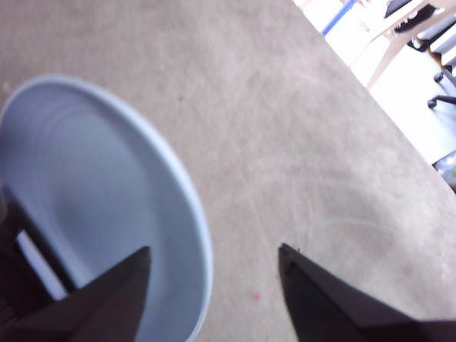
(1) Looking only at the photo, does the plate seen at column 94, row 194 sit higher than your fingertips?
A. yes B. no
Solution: A
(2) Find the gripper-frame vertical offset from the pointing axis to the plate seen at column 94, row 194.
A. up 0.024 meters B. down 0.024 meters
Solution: B
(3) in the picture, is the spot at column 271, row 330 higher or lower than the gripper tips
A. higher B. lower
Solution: B
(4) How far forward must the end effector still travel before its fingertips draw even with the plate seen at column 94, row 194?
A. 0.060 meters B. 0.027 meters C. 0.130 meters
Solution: C
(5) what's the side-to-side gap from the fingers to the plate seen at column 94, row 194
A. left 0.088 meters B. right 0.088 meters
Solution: A
